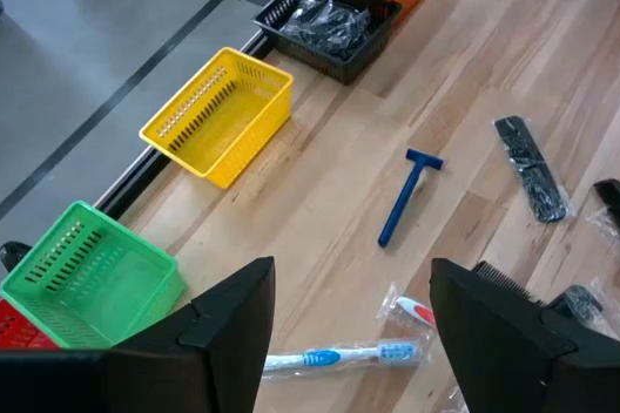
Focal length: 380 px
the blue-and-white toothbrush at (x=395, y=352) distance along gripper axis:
17 centimetres
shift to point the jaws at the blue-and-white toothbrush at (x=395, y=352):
right: 5 centimetres, then down: 16 centimetres
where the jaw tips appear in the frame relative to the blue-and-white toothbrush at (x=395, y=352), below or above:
above
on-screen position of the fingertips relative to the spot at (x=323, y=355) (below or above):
above
